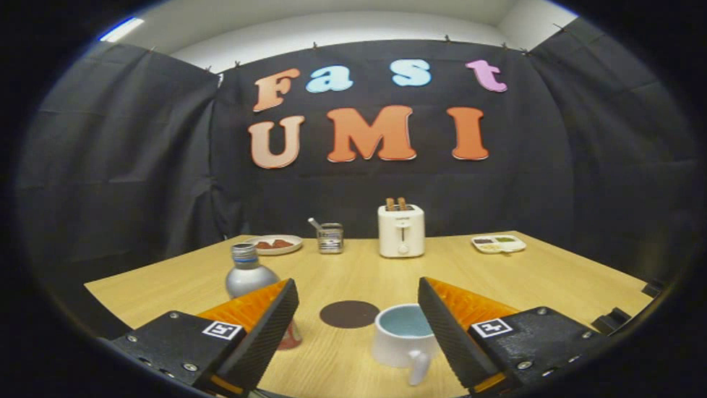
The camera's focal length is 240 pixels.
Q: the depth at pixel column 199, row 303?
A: approximately 33.6 centimeters
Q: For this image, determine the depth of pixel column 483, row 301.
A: approximately 10.1 centimeters
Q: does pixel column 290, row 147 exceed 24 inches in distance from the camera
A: yes
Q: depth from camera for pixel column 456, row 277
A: approximately 44.5 centimeters
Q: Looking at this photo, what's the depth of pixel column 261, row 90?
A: approximately 99.4 centimeters
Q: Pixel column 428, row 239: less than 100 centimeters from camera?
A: yes
